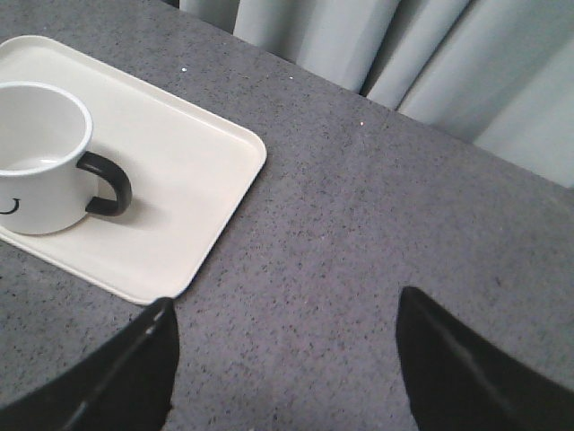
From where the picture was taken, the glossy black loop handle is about thirteen inches away.
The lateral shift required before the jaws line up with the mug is six inches to the left.
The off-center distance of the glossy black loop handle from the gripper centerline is six inches to the left.
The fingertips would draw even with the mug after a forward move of eight inches.
